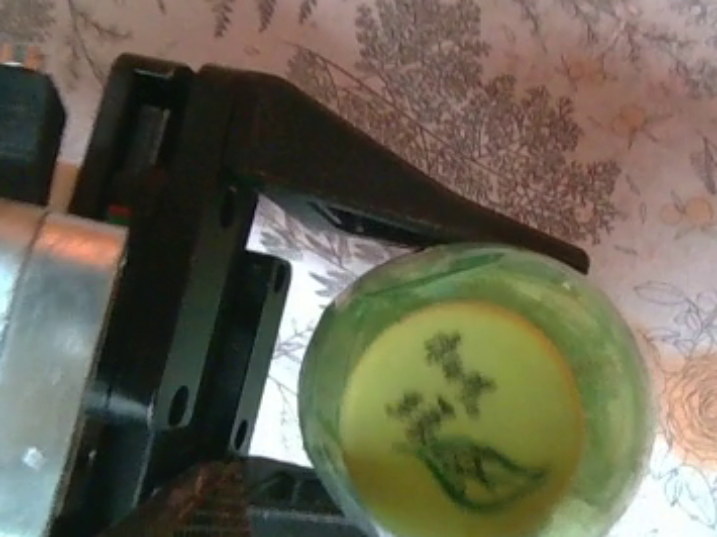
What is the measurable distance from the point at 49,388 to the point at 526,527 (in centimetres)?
6.5

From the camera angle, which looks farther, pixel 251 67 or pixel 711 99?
pixel 251 67

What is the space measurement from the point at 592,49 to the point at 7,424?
0.284 metres

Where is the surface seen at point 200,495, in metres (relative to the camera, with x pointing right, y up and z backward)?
(-0.016, -0.024, -0.086)

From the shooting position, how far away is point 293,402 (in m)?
0.325

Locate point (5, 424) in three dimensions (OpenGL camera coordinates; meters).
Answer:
(-0.039, -0.017, -0.094)

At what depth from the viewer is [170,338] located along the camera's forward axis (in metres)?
0.139

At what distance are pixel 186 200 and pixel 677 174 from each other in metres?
0.229

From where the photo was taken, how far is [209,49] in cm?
35.1

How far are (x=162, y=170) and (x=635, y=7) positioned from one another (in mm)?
246

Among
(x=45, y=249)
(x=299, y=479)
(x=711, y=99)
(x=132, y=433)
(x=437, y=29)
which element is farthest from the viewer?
(x=437, y=29)

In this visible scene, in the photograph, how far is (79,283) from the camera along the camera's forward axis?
3.69 inches

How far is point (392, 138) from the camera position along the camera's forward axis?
1.083 feet

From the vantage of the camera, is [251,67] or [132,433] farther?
[251,67]

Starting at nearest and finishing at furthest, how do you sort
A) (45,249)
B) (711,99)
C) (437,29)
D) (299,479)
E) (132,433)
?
(45,249), (132,433), (299,479), (711,99), (437,29)

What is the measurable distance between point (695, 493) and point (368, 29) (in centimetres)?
23.2

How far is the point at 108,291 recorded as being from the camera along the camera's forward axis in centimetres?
9.4

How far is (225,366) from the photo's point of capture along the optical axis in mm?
182

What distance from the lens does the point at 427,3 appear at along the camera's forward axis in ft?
1.097

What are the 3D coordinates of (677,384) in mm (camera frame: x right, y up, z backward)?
(124, -46, -296)

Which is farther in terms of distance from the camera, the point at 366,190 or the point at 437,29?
the point at 437,29

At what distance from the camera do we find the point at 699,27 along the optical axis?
310 millimetres
